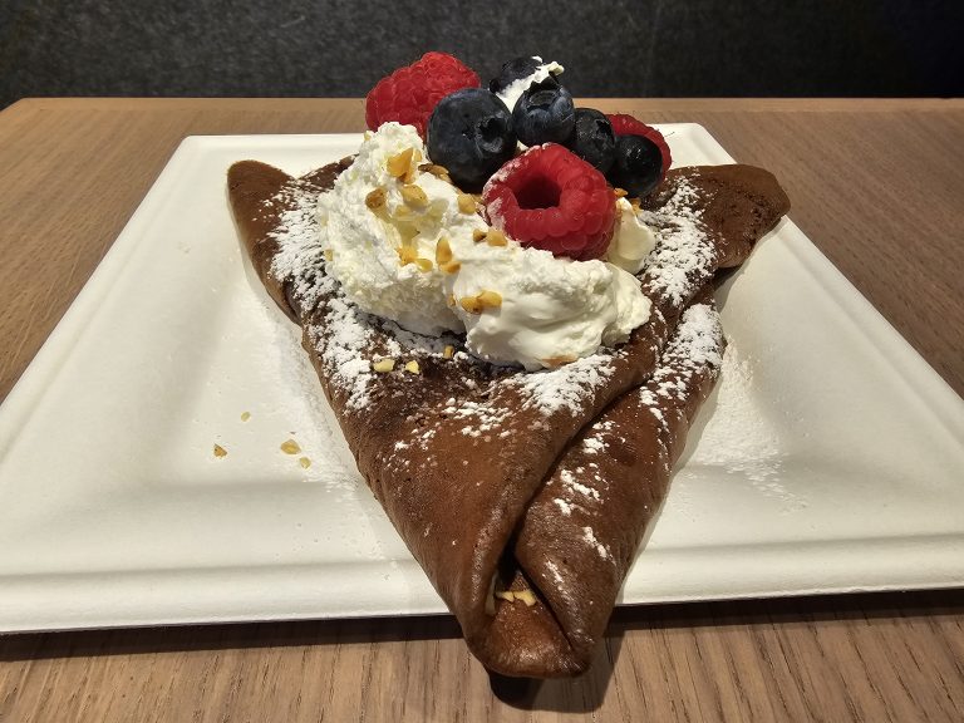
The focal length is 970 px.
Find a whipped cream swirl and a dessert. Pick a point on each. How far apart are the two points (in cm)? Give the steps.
Whipped cream swirl: pixel (463, 266), depth ≈ 17.9 cm
Dessert: pixel (510, 340), depth ≈ 18.0 cm
Offset in the image plane ≈ 1.6 cm
Depth offset = 18.0 − 17.9 = 0.1 cm
Distance = √(offset in the image plane² + depth offset²) = √(1.6² + 0.1²) = 1.6 cm
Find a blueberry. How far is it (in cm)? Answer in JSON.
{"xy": [471, 136], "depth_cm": 18.6}
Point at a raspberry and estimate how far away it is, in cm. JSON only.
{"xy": [552, 202], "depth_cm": 18.4}
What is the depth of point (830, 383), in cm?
19.2
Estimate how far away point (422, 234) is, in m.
0.187
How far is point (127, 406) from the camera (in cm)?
18.4
